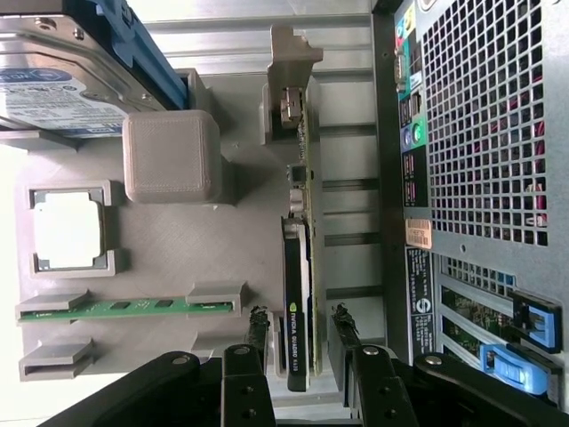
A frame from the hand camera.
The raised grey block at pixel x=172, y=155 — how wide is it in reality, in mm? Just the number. 31
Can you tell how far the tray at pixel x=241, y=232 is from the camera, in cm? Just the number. 25.1
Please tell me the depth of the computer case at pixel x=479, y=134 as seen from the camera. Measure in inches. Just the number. 6.0
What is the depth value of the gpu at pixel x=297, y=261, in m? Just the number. 0.176
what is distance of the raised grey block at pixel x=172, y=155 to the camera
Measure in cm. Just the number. 10.9
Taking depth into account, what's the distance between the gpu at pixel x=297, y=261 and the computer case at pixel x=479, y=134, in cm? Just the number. 10.1
